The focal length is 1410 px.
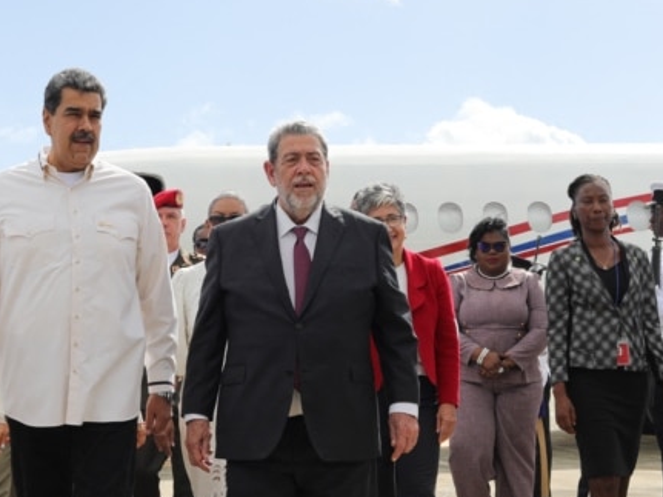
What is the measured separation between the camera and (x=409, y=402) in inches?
178

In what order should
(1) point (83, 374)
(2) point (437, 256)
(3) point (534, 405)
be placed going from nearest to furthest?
(1) point (83, 374)
(3) point (534, 405)
(2) point (437, 256)

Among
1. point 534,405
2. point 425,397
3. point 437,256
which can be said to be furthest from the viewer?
point 437,256

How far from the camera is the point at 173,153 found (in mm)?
14784

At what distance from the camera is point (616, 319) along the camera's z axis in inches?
251

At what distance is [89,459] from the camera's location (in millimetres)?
4332

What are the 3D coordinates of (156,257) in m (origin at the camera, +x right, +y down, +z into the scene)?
(-0.57, 0.03, 4.58)

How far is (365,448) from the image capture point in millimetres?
4381

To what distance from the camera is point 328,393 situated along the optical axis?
14.3 feet

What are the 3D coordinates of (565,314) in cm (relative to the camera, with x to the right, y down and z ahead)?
(104, 30, 649)

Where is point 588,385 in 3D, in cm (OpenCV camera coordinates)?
(113, 61, 640)

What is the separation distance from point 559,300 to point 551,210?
957cm

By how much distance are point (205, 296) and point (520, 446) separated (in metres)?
2.98

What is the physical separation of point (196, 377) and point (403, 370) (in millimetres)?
668

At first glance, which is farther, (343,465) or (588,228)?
(588,228)

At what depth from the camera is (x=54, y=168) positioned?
4529 mm

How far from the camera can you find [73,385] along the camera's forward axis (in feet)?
14.1

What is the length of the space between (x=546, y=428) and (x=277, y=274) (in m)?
5.82

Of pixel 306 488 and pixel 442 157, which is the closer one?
pixel 306 488

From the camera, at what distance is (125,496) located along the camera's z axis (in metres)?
4.34

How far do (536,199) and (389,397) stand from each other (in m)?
11.6

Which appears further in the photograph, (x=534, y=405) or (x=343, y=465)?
(x=534, y=405)

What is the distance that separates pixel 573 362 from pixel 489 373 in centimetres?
72
